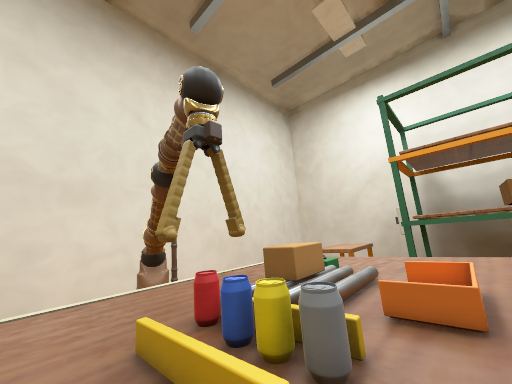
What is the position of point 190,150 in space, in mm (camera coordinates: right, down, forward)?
(-128, -81, 435)

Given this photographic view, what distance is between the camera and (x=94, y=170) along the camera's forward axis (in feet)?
8.963

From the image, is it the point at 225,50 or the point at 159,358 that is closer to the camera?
the point at 159,358

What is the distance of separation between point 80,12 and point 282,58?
130.03 inches

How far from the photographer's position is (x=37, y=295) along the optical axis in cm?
218.7

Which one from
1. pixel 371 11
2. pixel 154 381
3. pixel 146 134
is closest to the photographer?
pixel 154 381

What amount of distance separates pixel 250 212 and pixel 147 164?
2.170 metres

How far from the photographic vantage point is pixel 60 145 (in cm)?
253.6

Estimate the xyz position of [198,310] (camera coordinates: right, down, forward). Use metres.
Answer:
(-0.101, 0.209, 0.393)

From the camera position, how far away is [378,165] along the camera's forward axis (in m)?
4.779

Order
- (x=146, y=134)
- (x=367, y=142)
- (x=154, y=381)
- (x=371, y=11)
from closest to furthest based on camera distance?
(x=154, y=381), (x=146, y=134), (x=371, y=11), (x=367, y=142)

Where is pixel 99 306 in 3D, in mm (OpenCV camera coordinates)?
(-411, 301, 585)

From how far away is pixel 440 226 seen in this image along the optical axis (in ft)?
13.124

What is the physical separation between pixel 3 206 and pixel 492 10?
24.216 ft

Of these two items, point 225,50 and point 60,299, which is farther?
point 225,50

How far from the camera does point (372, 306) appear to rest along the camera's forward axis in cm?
42.4

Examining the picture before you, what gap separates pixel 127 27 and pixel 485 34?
590.7 cm

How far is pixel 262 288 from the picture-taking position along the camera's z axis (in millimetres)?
280

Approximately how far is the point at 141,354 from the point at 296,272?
341 mm

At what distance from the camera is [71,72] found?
9.016ft

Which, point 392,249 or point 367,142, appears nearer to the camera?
point 392,249

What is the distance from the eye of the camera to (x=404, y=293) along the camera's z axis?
0.347m

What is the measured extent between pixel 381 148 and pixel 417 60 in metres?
1.813
